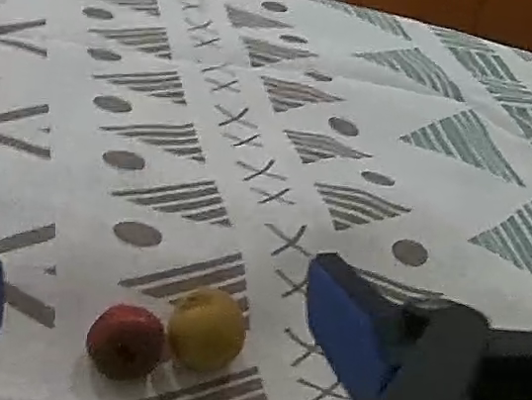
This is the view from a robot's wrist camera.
- If I exchange the positions of the red apple at (124, 342) and the yellow-green fruit at (208, 328), which way does the yellow-green fruit at (208, 328) travel in this photo, left or right?
1) left
2) right
- 1
- Suppose the red apple at (124, 342) slid a tiny bit left within the picture. Would its on-screen distance from the yellow-green fruit at (208, 328) grow?
1) no
2) yes
- 2
